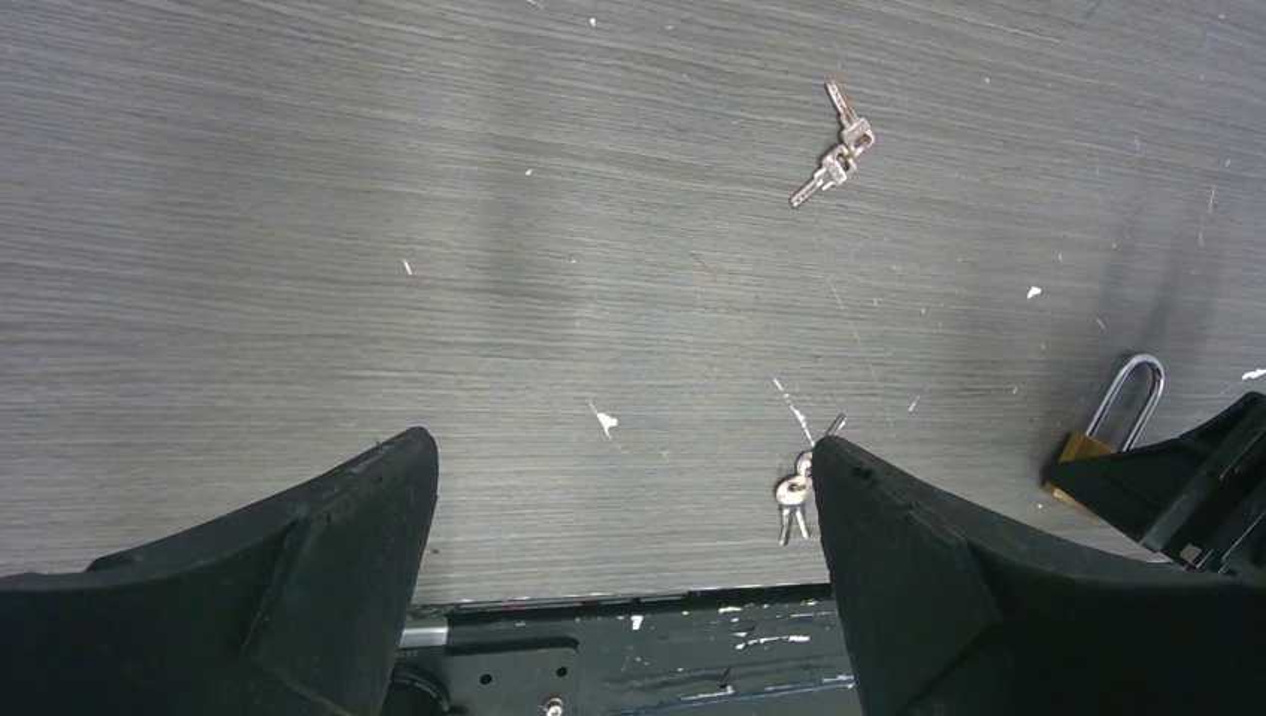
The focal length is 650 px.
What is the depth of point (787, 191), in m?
0.335
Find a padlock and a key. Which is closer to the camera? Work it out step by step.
Padlock: pixel (1083, 446), depth ≈ 42.5 cm
Key: pixel (836, 163), depth ≈ 33.8 cm
Compare the depths: 33.8 < 42.5
Answer: key
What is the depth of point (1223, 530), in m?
0.336
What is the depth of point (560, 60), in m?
0.289
